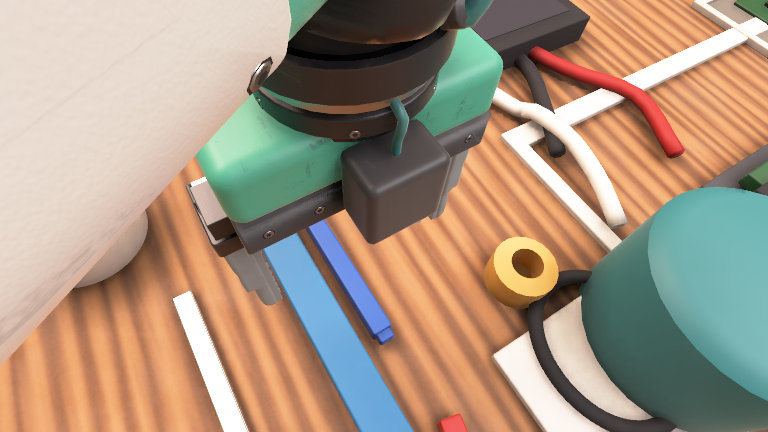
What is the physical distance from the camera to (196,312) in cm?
32.2

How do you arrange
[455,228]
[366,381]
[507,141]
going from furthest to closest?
[507,141], [455,228], [366,381]

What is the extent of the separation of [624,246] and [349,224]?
0.217m

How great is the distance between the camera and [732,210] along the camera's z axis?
28.1cm

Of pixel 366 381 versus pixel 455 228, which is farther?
pixel 455 228

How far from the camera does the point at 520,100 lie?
48.1cm

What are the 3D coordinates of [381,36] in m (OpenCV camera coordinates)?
(-0.001, -0.041, 0.099)

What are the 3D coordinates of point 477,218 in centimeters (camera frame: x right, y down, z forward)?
(8.6, 0.2, 39.4)

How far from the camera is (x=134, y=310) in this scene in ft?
1.075

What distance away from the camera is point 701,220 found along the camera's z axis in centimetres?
27.5

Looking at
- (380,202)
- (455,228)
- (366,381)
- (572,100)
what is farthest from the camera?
(572,100)

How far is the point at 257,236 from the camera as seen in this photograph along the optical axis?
0.505ft

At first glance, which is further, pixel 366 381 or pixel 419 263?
pixel 419 263

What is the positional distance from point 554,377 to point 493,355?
0.145ft

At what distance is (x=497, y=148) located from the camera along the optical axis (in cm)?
44.1

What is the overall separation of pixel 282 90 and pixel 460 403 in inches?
10.70

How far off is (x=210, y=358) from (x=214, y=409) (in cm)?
3.5

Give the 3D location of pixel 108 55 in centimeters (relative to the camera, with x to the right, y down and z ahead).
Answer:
(-1.7, -1.0, 2.6)

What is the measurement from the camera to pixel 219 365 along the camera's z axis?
0.304 metres

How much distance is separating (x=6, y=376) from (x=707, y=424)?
47.2cm

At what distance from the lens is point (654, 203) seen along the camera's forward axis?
41.9 centimetres

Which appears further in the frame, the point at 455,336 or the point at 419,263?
the point at 419,263

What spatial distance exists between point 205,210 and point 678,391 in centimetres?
29.5
